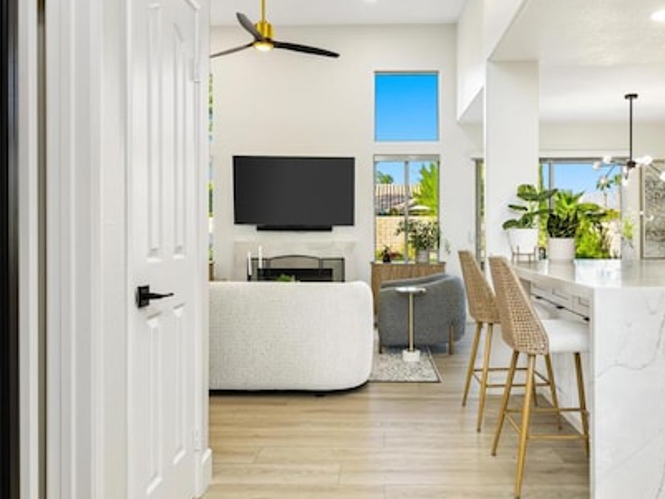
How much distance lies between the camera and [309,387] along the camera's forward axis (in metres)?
4.28

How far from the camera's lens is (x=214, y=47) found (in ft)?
26.9

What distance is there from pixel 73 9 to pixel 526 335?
1.99m

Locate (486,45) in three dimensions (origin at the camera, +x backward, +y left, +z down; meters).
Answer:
(-4.50, -1.11, -1.46)

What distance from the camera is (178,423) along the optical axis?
251 cm

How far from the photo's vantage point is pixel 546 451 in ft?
10.3

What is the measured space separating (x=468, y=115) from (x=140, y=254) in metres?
5.84

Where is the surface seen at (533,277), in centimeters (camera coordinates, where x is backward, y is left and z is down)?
(-319, -102, 14)

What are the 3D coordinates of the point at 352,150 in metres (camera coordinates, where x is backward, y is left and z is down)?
(-8.06, -0.26, -1.25)

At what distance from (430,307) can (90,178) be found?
13.9 ft

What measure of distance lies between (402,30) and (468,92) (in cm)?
181

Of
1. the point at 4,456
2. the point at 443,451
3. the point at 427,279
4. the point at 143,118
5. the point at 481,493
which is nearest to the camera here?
the point at 4,456

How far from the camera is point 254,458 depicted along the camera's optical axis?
3.15 meters

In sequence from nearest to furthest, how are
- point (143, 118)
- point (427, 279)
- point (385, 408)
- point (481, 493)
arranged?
point (143, 118)
point (481, 493)
point (385, 408)
point (427, 279)

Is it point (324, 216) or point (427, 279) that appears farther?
point (324, 216)

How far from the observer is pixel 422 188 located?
317 inches

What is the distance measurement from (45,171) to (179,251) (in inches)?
32.6

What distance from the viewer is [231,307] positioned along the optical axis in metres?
4.28

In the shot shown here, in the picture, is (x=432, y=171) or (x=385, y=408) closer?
(x=385, y=408)

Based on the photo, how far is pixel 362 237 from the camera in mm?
8071

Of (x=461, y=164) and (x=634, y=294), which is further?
(x=461, y=164)

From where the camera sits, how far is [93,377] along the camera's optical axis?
5.78 feet

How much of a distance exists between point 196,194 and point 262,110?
5.61 meters
